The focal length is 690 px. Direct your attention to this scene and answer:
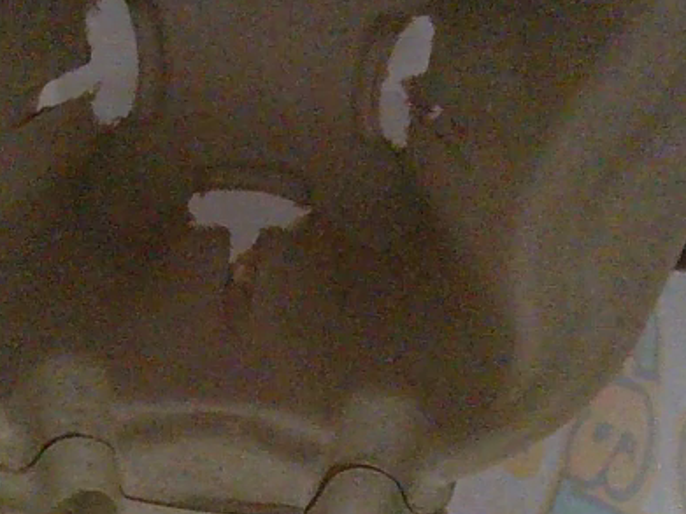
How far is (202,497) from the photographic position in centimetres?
10.0

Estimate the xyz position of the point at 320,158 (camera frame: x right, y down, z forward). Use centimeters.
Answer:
(-0.5, -2.0, 14.2)

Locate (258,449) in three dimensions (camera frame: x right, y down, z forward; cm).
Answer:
(-1.3, 2.9, 10.1)

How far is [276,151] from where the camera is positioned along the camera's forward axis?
0.464 ft

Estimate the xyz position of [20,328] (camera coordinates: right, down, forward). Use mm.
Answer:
(-52, 11, 106)

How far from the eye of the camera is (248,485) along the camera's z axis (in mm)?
101

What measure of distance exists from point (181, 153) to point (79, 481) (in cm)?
6.9

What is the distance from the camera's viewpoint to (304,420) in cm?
10.2

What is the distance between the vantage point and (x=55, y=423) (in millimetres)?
98

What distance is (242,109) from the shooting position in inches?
5.47

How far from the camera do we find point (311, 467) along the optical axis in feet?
0.33

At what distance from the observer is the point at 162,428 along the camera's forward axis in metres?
0.10

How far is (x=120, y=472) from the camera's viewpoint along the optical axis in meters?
0.10
